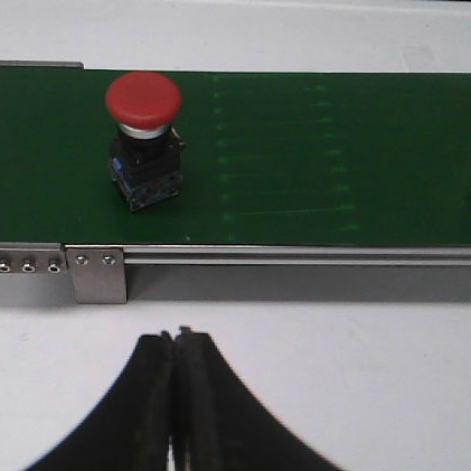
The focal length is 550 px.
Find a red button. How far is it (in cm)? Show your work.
Location: (143, 100)
Opposite edges: (105, 100), (180, 100)
Apparent size = 180 - 105 = 75 px
Physical size ≈ 3.9 cm
Distance from the camera = focal length · physical size / apparent size = 550 · 3.9 / 75 = 28.6 cm
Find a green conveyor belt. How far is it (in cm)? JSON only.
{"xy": [355, 159], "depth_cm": 35.6}
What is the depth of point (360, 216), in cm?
33.0
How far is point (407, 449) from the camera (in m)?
0.325
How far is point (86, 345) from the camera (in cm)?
35.5
